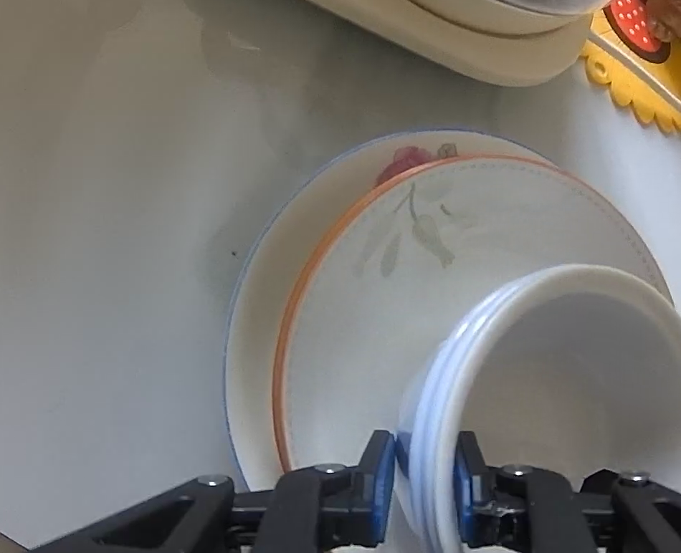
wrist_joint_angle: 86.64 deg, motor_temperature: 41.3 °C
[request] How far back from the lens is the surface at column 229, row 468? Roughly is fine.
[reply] about 0.21 m
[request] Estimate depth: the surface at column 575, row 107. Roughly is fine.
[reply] about 0.29 m
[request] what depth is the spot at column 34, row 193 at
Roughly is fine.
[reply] about 0.20 m
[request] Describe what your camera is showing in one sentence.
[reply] Your gripper is at the rim of white bowls beside two overlapping floral plates on a pale surface, with a cream object and something yellow with a scalloped edge near the top.
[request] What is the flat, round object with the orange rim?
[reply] It is a plate with a faded floral design.
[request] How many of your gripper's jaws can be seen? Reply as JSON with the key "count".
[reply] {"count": 2}
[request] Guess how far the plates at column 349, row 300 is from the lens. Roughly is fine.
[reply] about 0.19 m
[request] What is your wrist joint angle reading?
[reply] My wrist joint angle reads 86.64 degrees.
